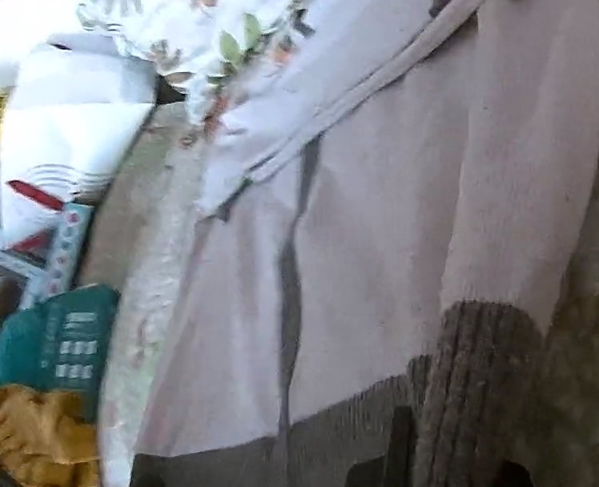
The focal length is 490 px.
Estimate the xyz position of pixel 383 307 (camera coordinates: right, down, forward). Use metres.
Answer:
(0.035, 0.027, 0.204)

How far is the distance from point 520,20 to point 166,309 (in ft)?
1.515

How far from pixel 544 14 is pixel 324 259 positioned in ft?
0.545

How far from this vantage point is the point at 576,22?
168mm

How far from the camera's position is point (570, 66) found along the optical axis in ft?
0.518

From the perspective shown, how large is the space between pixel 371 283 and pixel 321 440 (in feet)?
0.239

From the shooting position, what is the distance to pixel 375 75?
28.8 cm

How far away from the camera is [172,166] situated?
0.825 metres

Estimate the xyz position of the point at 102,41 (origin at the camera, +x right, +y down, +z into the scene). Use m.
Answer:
(-0.454, -0.439, 0.964)

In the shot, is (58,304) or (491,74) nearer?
(491,74)

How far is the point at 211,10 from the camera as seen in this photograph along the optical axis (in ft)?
2.077

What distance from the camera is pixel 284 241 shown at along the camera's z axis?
320 millimetres

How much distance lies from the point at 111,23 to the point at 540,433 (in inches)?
35.04

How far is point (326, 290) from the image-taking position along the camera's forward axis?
0.820 ft

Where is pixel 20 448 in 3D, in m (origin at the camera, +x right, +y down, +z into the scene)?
(-0.471, 0.299, 0.654)

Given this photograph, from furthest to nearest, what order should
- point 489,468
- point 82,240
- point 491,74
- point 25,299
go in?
point 25,299 → point 82,240 → point 491,74 → point 489,468

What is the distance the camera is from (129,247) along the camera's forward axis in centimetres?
87.8

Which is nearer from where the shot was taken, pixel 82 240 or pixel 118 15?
pixel 118 15

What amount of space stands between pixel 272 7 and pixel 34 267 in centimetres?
89.8

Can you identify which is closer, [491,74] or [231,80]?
[491,74]

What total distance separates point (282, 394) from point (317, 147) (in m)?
0.167

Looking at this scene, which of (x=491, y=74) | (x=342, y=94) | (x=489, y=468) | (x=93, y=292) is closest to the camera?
(x=489, y=468)

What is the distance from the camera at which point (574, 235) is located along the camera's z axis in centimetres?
12.9
